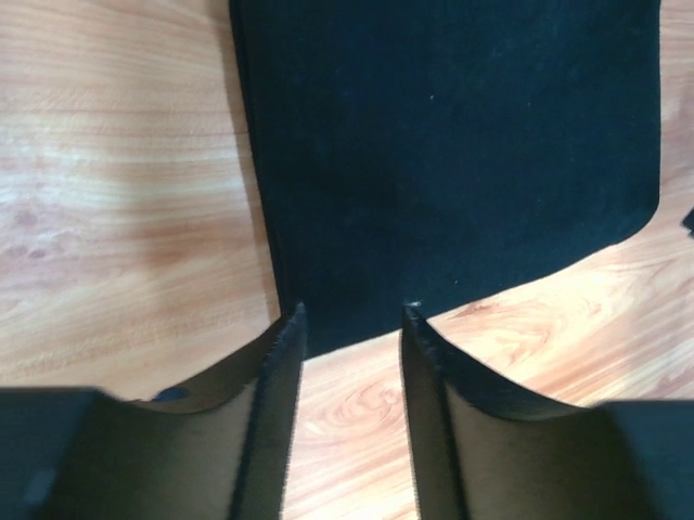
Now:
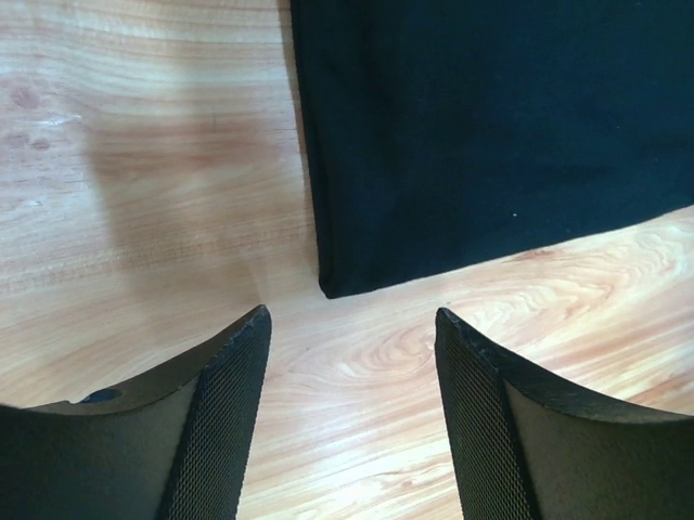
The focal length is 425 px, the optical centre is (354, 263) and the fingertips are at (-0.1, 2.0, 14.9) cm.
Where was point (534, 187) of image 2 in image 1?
[465, 254]
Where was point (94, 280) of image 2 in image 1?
[80, 365]
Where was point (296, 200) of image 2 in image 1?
[258, 282]
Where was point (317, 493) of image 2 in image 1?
out of view
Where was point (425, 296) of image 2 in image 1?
[379, 355]
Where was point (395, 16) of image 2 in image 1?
[332, 130]
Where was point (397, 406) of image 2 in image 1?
[364, 459]
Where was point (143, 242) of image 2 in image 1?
[125, 328]
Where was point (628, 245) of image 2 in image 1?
[556, 294]
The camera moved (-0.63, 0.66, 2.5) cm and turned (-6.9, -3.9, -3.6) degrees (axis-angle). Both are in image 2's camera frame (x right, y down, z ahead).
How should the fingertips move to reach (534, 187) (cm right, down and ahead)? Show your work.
Match in image 1: (465, 254)
Lens distortion: small
Corrected for the turn = (465, 254) rotated by (6.9, 3.9, 3.6) degrees = (500, 210)
Parallax in x = 500 - 534 = -34 px
Pixels from centre = 500 - 354 = 146 px
Depth = (focal length * move right - pixels from centre * move ahead) / parallax = (425 * (-0.63) - 146 * 2.5) / (-34) = (-267.75 - 365) / (-34) = -632.75 / (-34) = 18.6 cm
Right of the camera = (x - centre x) * depth / focal length = (534 - 354) * 18.6 / 425 = 7.9 cm
Down from the camera = (y - centre y) * depth / focal length = (187 - 263) * 18.6 / 425 = -3.3 cm
From the fingertips = (right, down, depth) - fingertips = (7.9, -3.3, 18.6) - (-0.1, 2.0, 14.9) = (8.0, -5.3, 3.7) cm
Between the fingers? no
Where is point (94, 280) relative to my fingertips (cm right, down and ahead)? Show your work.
Match in image 1: (80, 365)
Lens distortion: small
Corrected for the turn = (80, 365) rotated by (6.9, 3.9, 3.6) degrees = (120, 294)
Parallax in x = 120 - 94 = 26 px
Pixels from centre = 120 - 354 = -234 px
Depth = (focal length * move right - pixels from centre * move ahead) / parallax = (425 * (-0.63) - (-234) * 2.5) / 26 = (-267.75 - (-585)) / 26 = 317.25 / 26 = 12.2 cm
Right of the camera = (x - centre x) * depth / focal length = (94 - 354) * 12.2 / 425 = -7.5 cm
Down from the camera = (y - centre y) * depth / focal length = (280 - 263) * 12.2 / 425 = 0.5 cm
From the fingertips = (right, down, depth) - fingertips = (-7.5, 0.5, 12.2) - (-0.1, 2.0, 14.9) = (-7.4, -1.5, -2.7) cm
Between the fingers? no
